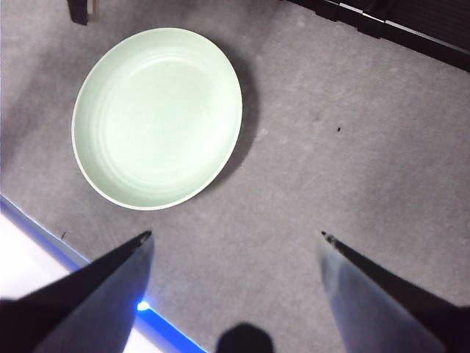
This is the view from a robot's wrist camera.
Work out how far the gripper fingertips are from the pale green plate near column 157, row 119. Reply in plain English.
Looks like 27.6 cm.

